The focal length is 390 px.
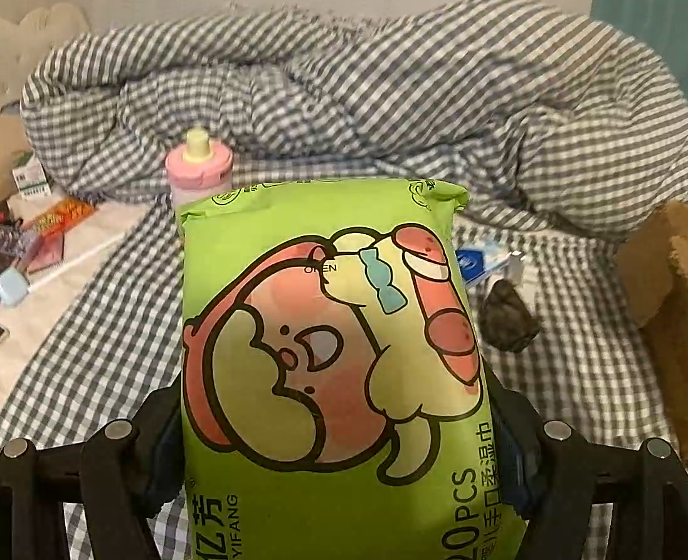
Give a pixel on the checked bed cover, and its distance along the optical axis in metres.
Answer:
[112, 325], 0.385 metres

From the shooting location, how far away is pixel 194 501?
0.073 m

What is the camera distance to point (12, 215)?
21.08 inches

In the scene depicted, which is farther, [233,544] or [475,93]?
[475,93]

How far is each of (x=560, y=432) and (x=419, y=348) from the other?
1.56 inches

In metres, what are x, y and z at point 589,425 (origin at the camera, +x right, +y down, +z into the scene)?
(0.248, 0.152, 0.316)

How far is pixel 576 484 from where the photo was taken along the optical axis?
5.7 centimetres

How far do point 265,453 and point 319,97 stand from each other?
0.469 m

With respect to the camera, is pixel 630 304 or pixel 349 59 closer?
pixel 630 304

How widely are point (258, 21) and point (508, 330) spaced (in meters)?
0.571

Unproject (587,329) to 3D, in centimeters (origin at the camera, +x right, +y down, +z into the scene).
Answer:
(29.7, 6.5, 40.2)

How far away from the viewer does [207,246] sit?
10.1cm

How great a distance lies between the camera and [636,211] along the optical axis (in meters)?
0.451

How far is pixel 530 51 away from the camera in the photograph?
39.0 cm

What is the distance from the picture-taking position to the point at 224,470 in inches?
2.97

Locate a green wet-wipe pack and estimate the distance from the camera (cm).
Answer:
(333, 388), 8.4 cm

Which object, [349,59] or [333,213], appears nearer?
[333,213]

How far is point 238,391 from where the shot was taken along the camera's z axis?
83 mm

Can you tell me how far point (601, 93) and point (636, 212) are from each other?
0.638ft
